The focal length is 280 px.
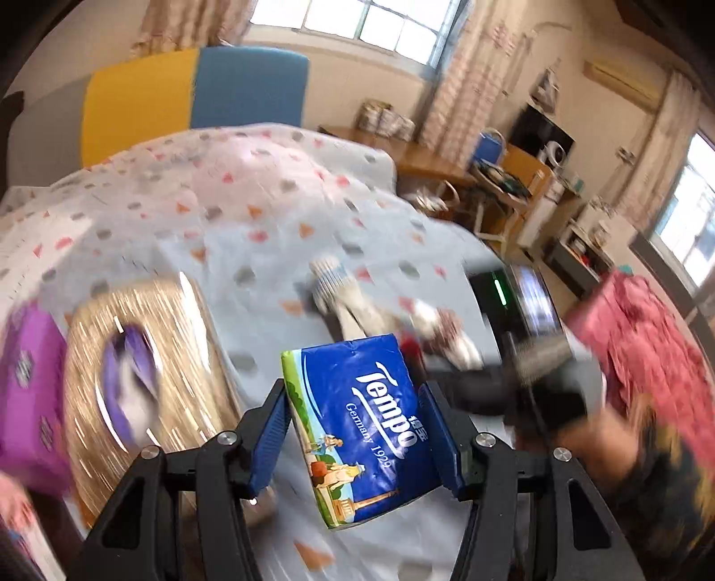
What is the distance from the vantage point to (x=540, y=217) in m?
1.71

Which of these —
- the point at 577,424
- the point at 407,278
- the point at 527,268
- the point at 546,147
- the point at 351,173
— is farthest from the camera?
the point at 546,147

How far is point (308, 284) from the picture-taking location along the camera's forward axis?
0.35m

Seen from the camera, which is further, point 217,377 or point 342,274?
point 342,274

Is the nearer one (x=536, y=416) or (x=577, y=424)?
(x=577, y=424)

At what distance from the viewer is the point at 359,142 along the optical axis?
90.9cm

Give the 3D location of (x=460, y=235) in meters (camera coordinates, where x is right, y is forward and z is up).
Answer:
(0.239, 0.577, 0.174)

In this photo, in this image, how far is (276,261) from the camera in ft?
1.13

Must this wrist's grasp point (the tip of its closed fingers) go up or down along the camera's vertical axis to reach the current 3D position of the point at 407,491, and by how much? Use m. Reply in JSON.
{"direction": "down", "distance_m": 0.030}

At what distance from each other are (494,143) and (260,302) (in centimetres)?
191.8

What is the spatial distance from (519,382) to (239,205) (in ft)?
1.52

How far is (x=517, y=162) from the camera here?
1548mm

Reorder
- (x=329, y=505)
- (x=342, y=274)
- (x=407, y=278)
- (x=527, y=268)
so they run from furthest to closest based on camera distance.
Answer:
(x=407, y=278)
(x=342, y=274)
(x=527, y=268)
(x=329, y=505)

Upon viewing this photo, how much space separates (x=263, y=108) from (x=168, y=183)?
0.44 metres

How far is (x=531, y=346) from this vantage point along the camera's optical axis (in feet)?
0.45

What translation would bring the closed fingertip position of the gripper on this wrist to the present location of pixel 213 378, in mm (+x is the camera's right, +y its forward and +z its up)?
(-80, 9, -3)

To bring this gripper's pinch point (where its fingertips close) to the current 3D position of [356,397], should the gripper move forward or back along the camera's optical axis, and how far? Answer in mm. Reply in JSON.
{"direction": "back", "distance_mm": 29}

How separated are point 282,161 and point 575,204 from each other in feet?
9.21

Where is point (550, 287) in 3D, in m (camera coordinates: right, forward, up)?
(1.540, 1.765, 0.195)

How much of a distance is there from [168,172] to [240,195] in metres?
0.27

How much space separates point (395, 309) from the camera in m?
0.36

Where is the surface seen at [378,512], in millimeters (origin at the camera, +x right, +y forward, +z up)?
(8, 77, -70)

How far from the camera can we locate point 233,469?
64 mm

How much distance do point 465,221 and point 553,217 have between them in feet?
4.01

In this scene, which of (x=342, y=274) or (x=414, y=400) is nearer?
(x=414, y=400)

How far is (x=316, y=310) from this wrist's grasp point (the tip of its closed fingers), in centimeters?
20.4

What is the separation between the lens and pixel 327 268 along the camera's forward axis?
0.31 meters
